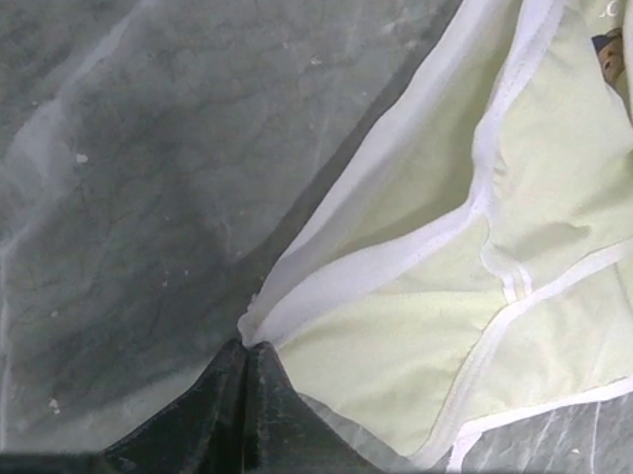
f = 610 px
Please tell me the depth of the point at (606, 361) as seen from the camera. Give it in cm. Reply in plain English. -> Along the camera's viewing axis, the point at (606, 361) is 23.7 centimeters out.
Please tell me the depth of the point at (276, 276) as seen from the camera. Give it in cm. Reply in plain English. -> Along the camera's viewing axis, the point at (276, 276) is 15.4 centimeters out.
Please tell me the depth of the point at (111, 89) as seen from the camera. Give it in cm. Reply in plain English. -> Along the camera's viewing axis, the point at (111, 89) is 12.1 centimeters out.
Please tell me the depth of the point at (391, 29) as seen from the camera. Give it in cm. Reply in plain English. -> Along the camera's viewing axis, the point at (391, 29) is 15.1 centimeters out.
